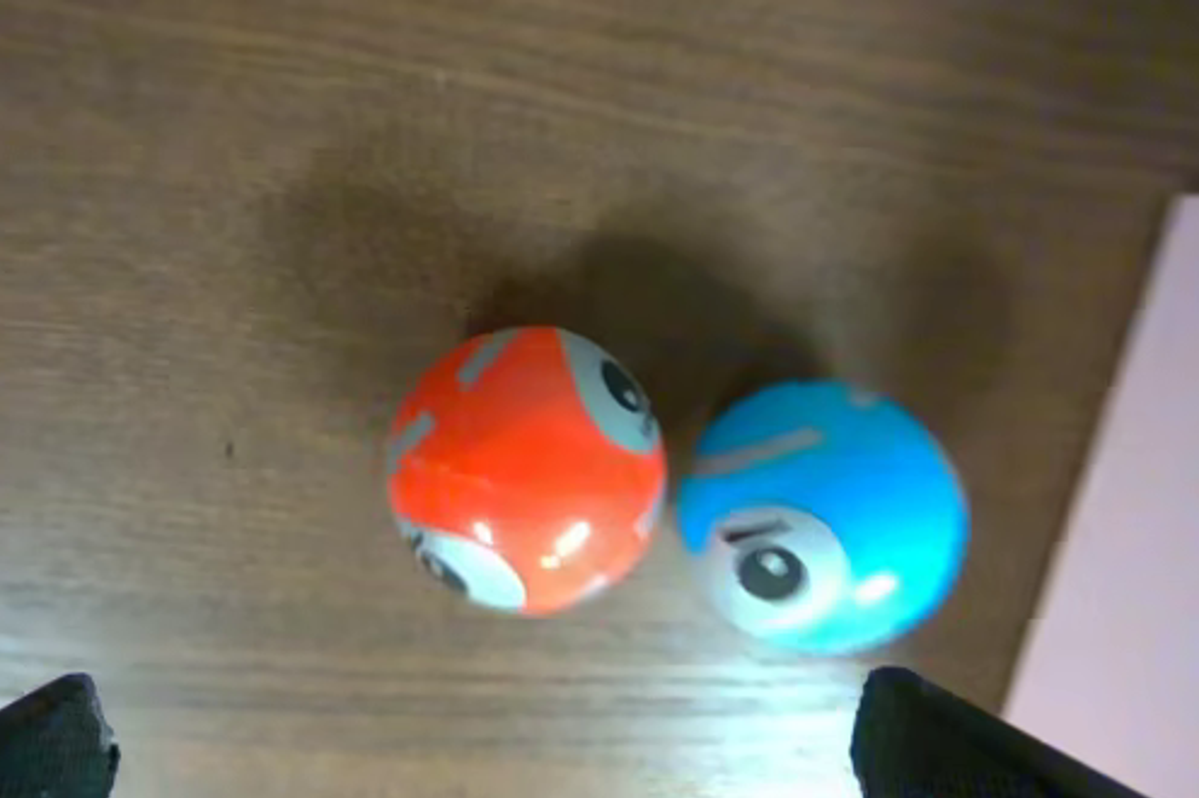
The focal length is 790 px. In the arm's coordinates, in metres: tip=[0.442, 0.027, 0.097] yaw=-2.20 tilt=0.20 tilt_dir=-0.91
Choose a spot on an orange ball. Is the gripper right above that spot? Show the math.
Orange ball: at (525, 472)
Spot straight below the gripper: (471, 542)
Gap right in the picture ≈ 0.010 m
Gap up in the picture ≈ 0.013 m
Picture right, in the arm's axes = (cos(yaw), sin(yaw)) = (cos(-2.20), sin(-2.20)) = (-0.589, -0.808)
Picture up, in the arm's axes = (-sin(yaw), cos(yaw)) = (0.808, -0.589)
Move = gap right × picture right + gap up × picture up = 0.010 × (-0.589, -0.808) + 0.013 × (0.808, -0.589) = (0.005, -0.016) m
Target = tip + move = (0.442, 0.027) + (0.005, -0.016) = (0.447, 0.011) m
Distance to move = √(0.005² + (-0.016)²) = 0.017 m
Lined up (within 0.02 m)? 0.017 < 0.02, so yes
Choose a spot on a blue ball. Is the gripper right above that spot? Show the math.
Blue ball: at (825, 513)
Spot straight below the gripper: (471, 542)
Gap right in the picture ≈ 0.067 m
Gap up in the picture ≈ 0.004 m
Picture right, in the arm's axes = (cos(yaw), sin(yaw)) = (cos(-2.20), sin(-2.20)) = (-0.589, -0.808)
Picture up, in the arm's axes = (-sin(yaw), cos(yaw)) = (0.808, -0.589)
Move = gap right × picture right + gap up × picture up = 0.067 × (-0.589, -0.808) + 0.004 × (0.808, -0.589) = (-0.036, -0.056) m
Target = tip + move = (0.442, 0.027) + (-0.036, -0.056) = (0.406, -0.029) m
Distance to move = √((-0.036)² + (-0.056)²) = 0.067 m
Lined up (within 0.02 m)? 0.067 ≥ 0.02, so no
